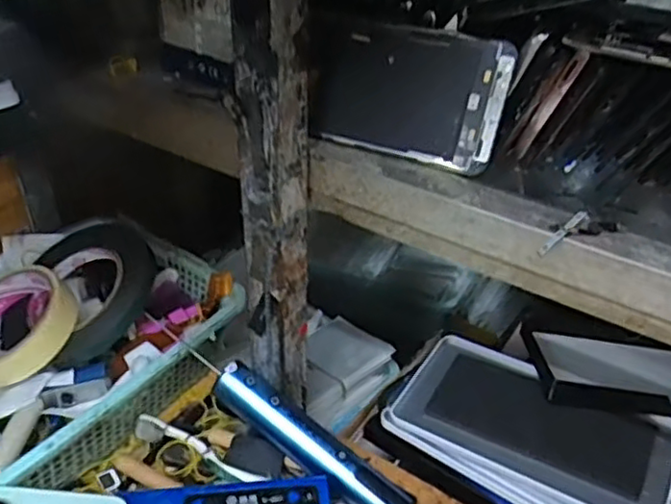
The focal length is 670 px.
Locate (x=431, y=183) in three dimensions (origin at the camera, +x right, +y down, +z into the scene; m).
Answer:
(0.051, -0.037, 0.358)

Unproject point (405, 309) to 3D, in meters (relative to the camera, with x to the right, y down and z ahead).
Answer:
(0.082, 0.067, 0.779)

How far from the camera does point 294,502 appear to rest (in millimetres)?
400

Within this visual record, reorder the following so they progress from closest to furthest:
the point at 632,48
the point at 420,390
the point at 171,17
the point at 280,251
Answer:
the point at 632,48 < the point at 280,251 < the point at 171,17 < the point at 420,390

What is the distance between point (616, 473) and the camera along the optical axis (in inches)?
16.85

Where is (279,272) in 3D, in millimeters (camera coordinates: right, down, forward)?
(-34, 13, 405)

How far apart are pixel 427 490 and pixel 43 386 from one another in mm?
278

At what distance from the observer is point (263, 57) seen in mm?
329

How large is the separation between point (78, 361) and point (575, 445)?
0.350 metres

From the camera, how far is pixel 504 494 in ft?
1.414

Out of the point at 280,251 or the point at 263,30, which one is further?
the point at 280,251

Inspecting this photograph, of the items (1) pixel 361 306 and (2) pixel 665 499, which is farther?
(1) pixel 361 306

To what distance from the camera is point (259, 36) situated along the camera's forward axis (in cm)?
32.5

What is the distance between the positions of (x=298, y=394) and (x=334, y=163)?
18.4 centimetres

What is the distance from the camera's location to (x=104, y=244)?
51.8cm

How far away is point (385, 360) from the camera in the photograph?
0.661 m

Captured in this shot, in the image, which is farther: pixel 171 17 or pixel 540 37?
pixel 171 17

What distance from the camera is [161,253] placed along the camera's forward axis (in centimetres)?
55.6

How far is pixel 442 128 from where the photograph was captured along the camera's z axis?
0.373 m

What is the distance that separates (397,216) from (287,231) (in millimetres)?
66

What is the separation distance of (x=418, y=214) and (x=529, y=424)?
18.6 cm

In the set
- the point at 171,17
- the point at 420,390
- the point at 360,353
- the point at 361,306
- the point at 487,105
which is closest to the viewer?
the point at 487,105

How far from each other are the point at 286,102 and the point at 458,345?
26.0cm
